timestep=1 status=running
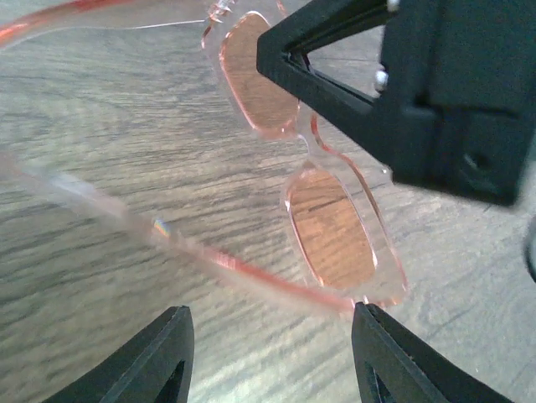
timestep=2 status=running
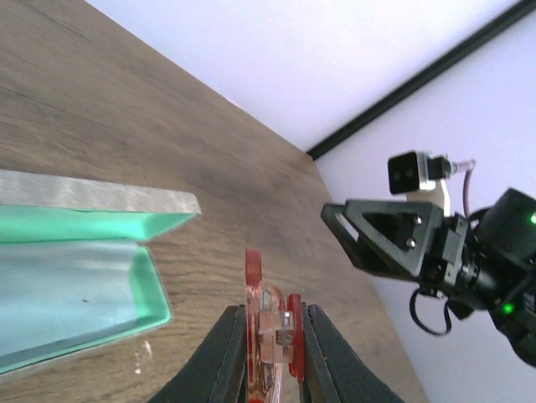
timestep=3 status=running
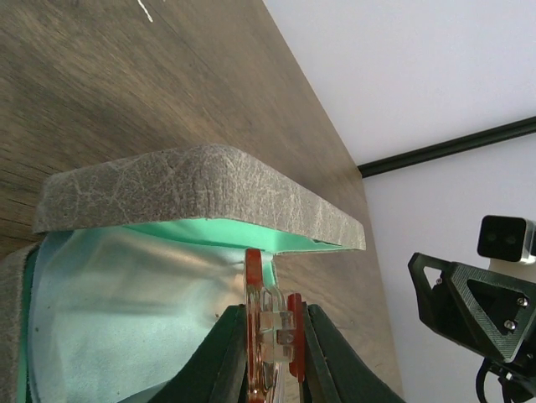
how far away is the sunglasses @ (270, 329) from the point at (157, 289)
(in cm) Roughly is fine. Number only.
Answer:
8
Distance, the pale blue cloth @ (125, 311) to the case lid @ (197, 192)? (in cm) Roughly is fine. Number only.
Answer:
8
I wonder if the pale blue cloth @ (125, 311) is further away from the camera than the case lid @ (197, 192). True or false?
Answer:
true
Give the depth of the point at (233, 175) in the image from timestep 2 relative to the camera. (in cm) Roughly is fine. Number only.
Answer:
49
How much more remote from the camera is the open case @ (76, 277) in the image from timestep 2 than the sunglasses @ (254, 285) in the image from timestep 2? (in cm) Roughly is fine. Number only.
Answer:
13
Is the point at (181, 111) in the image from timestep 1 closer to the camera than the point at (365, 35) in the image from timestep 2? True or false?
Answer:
true
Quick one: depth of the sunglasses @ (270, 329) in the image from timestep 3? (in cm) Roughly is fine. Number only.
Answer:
8
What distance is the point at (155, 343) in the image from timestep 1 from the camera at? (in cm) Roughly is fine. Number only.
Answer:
7
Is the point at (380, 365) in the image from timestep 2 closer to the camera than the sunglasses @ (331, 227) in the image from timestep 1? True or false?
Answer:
false
